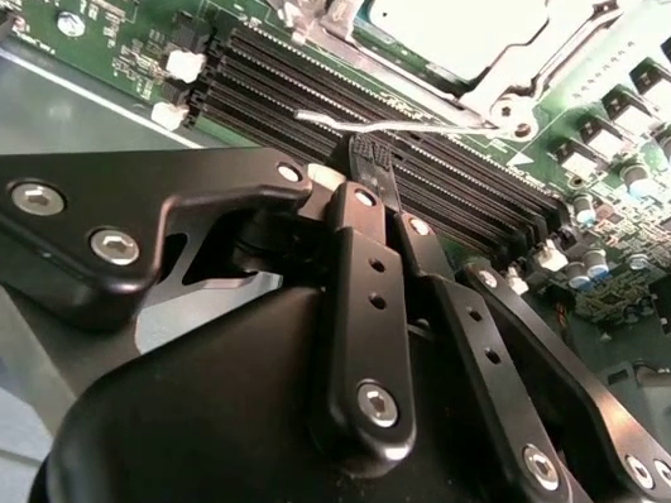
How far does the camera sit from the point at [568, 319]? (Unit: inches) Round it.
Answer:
Approximately 9 inches.
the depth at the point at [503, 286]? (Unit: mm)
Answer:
Around 133 millimetres.
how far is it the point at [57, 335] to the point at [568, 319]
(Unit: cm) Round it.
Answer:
About 22 centimetres.
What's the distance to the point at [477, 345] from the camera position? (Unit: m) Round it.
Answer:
I'd estimate 0.09 metres.
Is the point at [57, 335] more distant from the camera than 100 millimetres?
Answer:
No
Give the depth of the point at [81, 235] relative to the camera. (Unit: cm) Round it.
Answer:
Depth: 7 centimetres.
